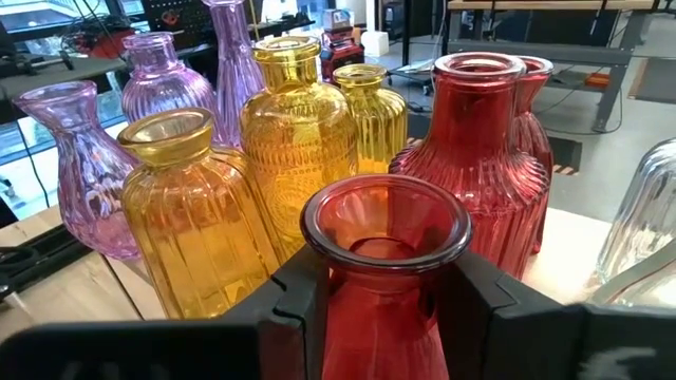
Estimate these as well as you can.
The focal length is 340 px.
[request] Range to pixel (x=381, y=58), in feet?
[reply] 13.5 feet
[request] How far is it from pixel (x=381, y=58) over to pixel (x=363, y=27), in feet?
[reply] 3.0 feet
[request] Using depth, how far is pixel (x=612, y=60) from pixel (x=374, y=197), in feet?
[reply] 9.7 feet
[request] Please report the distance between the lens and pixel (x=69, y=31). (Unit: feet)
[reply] 6.5 feet
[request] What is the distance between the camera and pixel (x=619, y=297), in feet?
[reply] 0.4 feet
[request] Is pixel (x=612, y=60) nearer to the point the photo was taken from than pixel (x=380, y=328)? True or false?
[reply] false
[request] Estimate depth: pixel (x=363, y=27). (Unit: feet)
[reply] 15.5 feet
